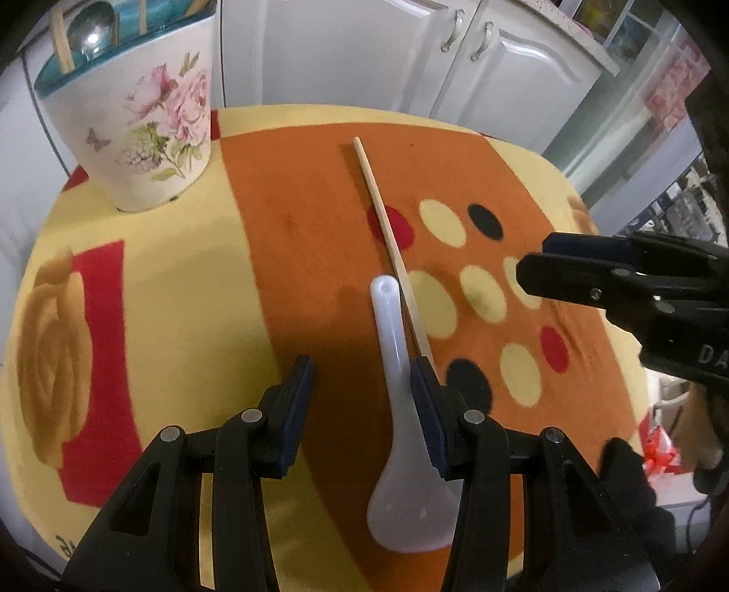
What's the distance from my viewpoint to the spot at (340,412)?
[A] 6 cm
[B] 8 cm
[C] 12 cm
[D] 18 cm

[C]

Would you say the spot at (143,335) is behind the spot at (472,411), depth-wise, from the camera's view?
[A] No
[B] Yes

[B]

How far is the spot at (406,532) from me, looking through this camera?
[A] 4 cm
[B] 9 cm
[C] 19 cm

[B]

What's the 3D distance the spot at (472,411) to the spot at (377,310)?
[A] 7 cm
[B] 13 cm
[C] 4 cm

[A]

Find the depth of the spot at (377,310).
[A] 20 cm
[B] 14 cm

[B]

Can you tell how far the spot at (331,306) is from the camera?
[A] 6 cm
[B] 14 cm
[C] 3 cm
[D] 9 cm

[B]

